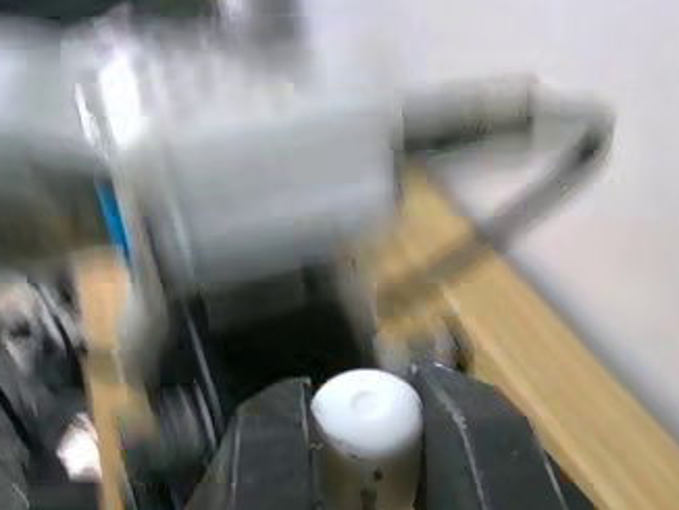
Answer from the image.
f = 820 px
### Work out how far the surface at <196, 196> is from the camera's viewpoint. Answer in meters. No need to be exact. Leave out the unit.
0.13

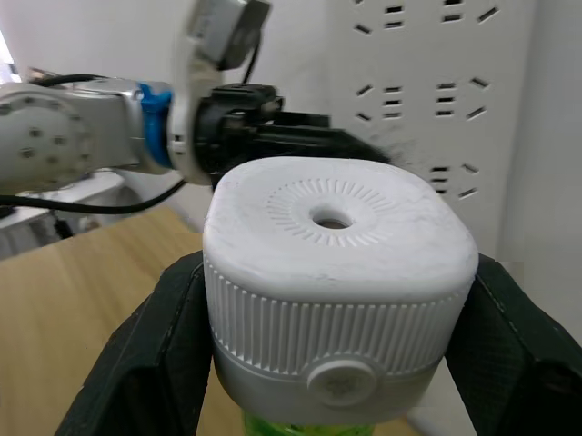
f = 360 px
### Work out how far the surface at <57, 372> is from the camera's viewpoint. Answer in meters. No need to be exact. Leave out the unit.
0.37

